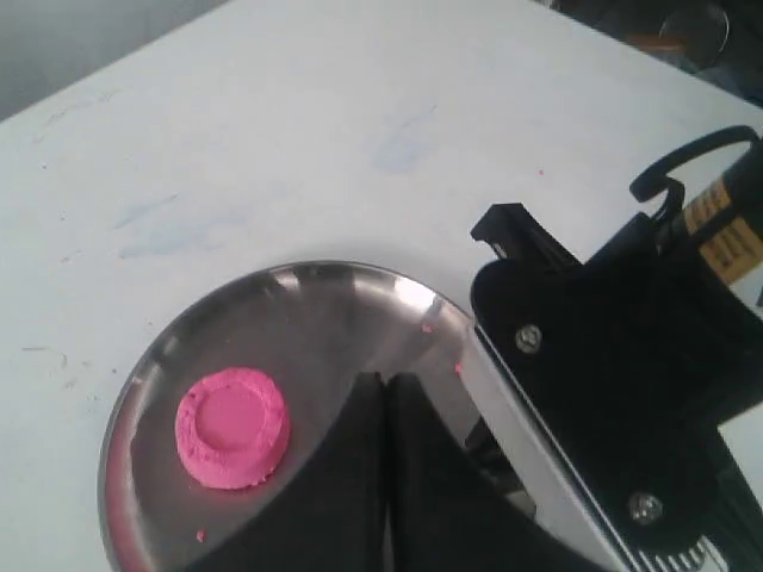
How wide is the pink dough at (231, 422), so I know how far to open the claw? 6.5 cm
